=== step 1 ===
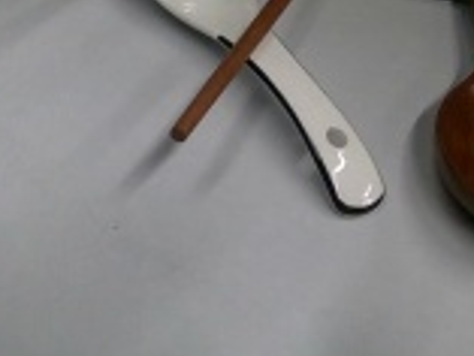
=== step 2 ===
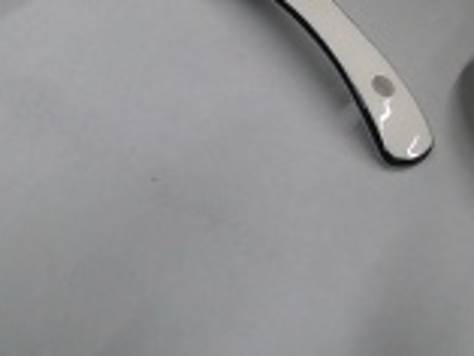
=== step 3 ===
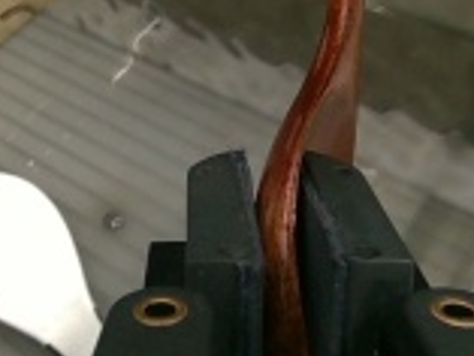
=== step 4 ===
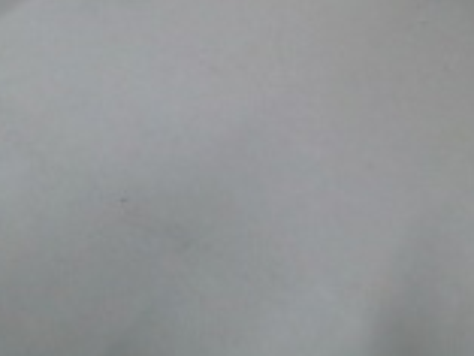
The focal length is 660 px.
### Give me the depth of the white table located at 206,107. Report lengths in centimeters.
about 17.3 centimeters

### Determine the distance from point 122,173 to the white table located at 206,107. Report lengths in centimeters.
about 3.1 centimeters

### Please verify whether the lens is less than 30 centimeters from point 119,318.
yes

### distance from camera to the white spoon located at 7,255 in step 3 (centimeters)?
about 22.1 centimeters

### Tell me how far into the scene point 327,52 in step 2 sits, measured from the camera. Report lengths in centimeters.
about 17.7 centimeters

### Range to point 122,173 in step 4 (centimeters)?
about 15.5 centimeters

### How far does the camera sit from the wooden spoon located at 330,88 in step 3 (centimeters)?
about 10.6 centimeters

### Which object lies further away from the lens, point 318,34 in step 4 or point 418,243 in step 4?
point 318,34 in step 4

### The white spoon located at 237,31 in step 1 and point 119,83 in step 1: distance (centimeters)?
about 4.0 centimeters

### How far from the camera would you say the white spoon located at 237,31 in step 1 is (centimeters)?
about 20.5 centimeters

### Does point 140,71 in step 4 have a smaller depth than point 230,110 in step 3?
yes

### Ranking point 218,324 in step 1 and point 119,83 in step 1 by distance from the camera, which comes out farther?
point 119,83 in step 1

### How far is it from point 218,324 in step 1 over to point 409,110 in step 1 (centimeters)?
about 10.2 centimeters

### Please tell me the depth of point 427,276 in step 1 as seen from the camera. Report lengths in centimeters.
about 17.1 centimeters

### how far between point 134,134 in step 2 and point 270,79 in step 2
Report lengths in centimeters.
about 4.4 centimeters

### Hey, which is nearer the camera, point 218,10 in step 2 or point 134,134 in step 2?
point 134,134 in step 2

